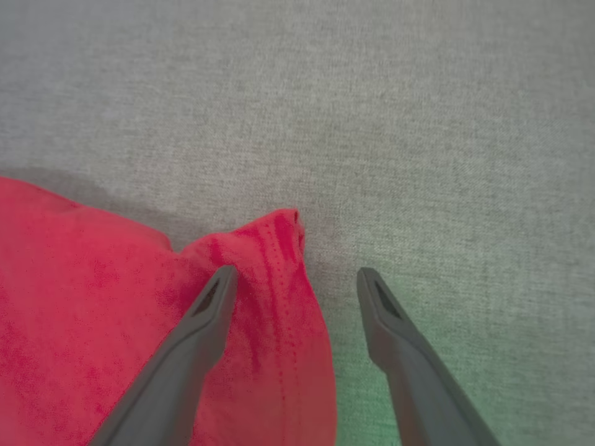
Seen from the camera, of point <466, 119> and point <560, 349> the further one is point <466, 119>.
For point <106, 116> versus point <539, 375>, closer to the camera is point <539, 375>.
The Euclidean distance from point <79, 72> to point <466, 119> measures 20.0 cm.
